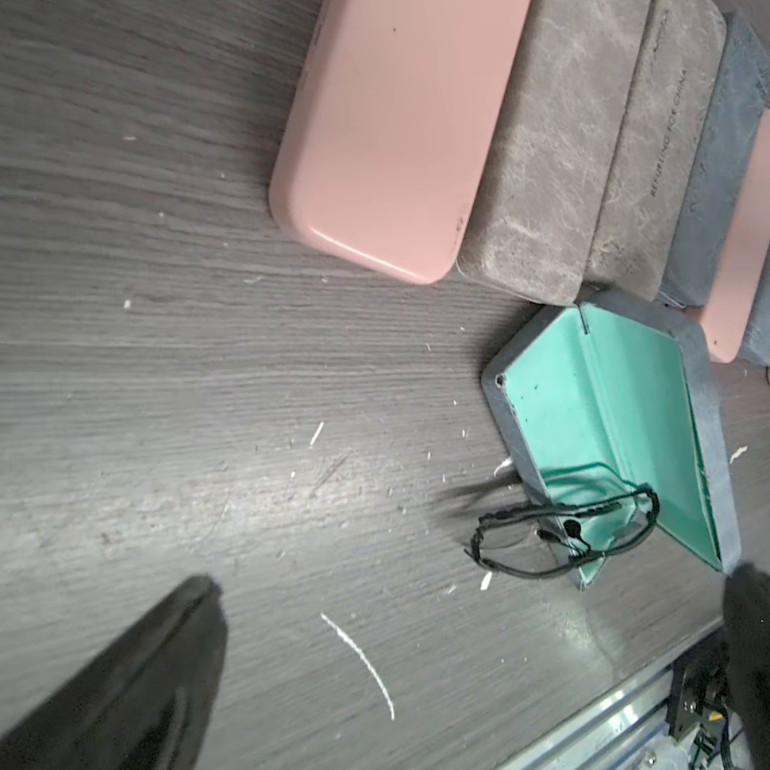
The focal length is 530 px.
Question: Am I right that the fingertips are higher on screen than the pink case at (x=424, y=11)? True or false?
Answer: False.

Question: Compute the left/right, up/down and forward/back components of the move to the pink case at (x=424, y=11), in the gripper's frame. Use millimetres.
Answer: Go 14 mm to the left, 90 mm up and 136 mm forward.

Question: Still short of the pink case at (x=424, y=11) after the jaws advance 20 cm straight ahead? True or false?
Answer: false

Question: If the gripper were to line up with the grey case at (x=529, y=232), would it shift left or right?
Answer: Right!

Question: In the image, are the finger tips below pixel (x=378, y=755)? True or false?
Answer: False.

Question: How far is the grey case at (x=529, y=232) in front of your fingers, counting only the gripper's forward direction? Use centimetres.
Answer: About 14.9 cm along the axis.

